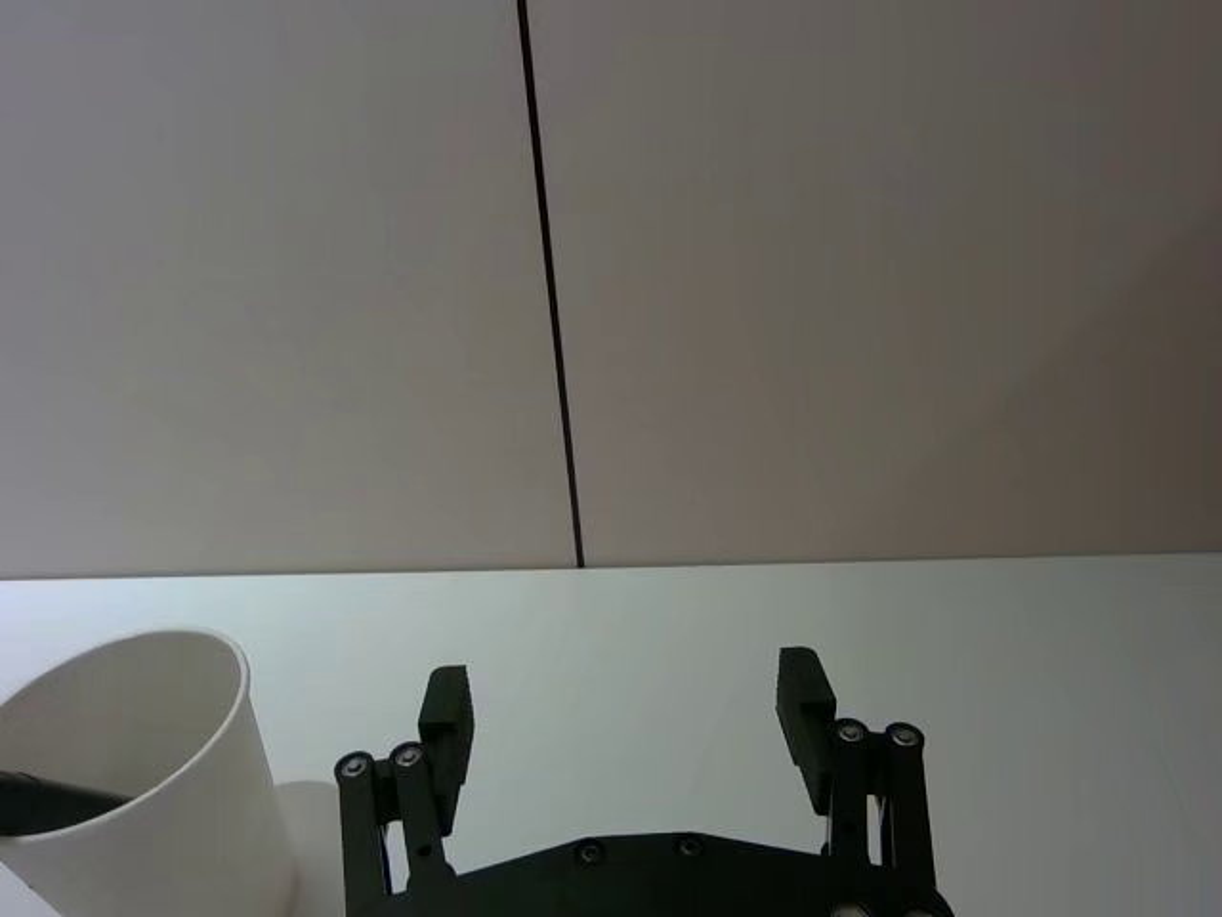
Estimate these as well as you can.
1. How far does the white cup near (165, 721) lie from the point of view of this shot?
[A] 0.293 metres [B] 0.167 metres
A
